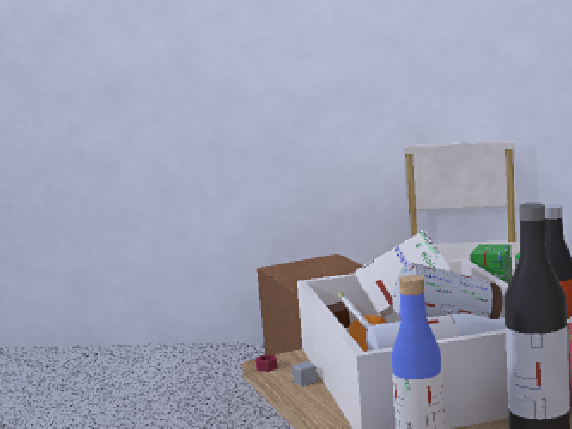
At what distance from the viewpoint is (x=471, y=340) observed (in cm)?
119.8

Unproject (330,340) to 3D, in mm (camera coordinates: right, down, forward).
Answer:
(64, 181, 1330)

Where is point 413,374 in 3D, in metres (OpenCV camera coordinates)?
(0.150, 0.190, 1.089)

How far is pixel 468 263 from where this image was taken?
5.157ft

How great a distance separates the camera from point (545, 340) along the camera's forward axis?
3.609 ft

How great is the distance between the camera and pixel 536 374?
1.110m

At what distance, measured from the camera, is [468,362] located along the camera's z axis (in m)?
1.202

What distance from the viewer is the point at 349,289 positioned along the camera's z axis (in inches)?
61.64

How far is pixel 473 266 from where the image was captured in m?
1.547

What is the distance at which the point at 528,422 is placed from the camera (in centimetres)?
112.8

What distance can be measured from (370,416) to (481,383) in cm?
15.6

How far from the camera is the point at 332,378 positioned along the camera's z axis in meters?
1.351

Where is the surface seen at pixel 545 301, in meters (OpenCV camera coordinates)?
(0.311, 0.105, 1.093)
